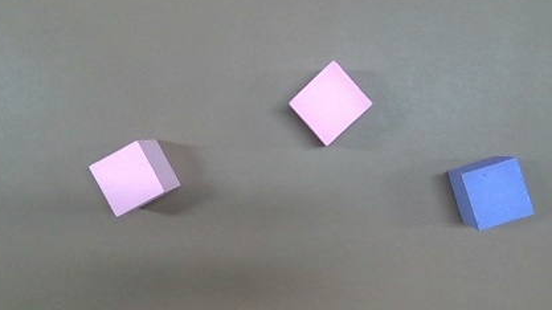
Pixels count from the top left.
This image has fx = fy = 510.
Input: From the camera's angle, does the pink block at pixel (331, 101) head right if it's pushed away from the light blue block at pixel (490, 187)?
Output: No.
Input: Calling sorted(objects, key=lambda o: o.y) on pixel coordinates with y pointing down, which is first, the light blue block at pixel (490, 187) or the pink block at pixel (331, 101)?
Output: The pink block.
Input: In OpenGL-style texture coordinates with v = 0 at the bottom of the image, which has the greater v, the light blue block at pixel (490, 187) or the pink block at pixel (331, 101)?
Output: The pink block.
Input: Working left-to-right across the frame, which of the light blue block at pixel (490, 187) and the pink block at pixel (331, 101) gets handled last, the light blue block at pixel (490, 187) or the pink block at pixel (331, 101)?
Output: The light blue block.
